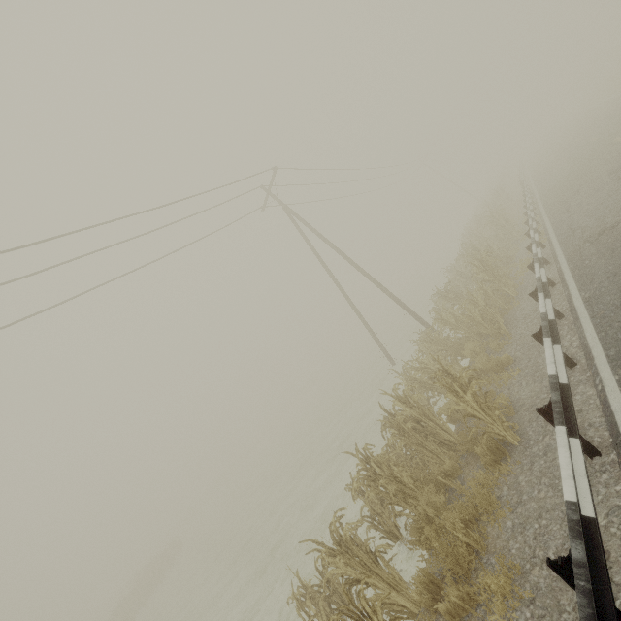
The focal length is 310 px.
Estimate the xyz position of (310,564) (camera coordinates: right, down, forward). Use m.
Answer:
(0.02, 8.13, 9.95)

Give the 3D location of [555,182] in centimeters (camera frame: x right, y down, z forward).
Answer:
(1401, -729, 1775)

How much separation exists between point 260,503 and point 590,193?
25.2 meters

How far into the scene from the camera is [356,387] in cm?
2609

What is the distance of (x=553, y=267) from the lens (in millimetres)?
9570

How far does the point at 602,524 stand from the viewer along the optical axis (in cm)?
340

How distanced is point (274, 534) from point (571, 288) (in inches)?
631

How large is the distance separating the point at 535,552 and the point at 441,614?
5.04ft

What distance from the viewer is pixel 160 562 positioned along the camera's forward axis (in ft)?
110

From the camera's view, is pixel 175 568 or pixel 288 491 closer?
pixel 288 491

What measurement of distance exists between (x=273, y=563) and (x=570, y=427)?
43.8 feet

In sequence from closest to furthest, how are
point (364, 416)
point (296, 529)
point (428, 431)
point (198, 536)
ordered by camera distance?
point (428, 431) → point (296, 529) → point (364, 416) → point (198, 536)

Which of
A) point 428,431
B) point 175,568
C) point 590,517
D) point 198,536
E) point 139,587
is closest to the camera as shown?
point 590,517

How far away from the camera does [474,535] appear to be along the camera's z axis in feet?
14.3

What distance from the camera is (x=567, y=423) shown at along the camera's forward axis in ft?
12.3

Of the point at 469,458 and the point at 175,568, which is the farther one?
the point at 175,568

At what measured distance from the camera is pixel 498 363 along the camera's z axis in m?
7.57

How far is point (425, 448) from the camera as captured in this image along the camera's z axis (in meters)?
6.62

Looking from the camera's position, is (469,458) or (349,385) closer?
(469,458)

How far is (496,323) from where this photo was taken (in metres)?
9.08

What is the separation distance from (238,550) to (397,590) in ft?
56.0
